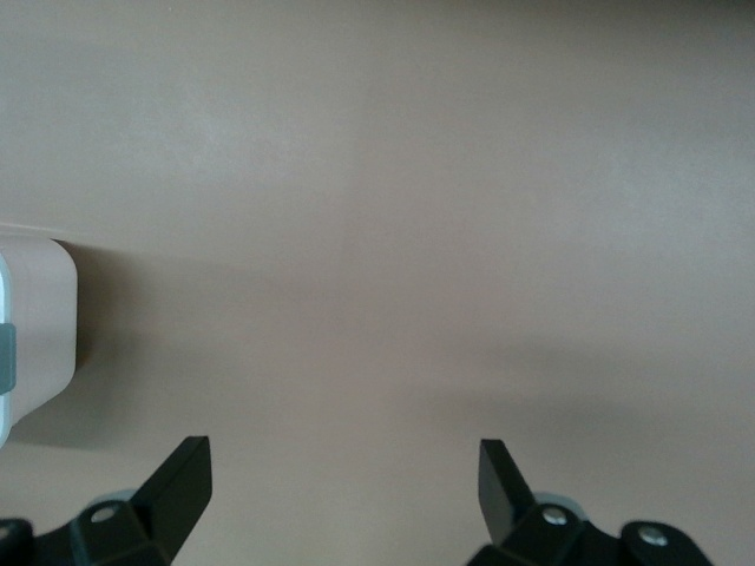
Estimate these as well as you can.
After a 0.63m push forward along its pointing axis, is the end effector still shy of the box located at x=37, y=342? Yes or no?
no

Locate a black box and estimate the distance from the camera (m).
This image doesn't seem to have a black box in it.

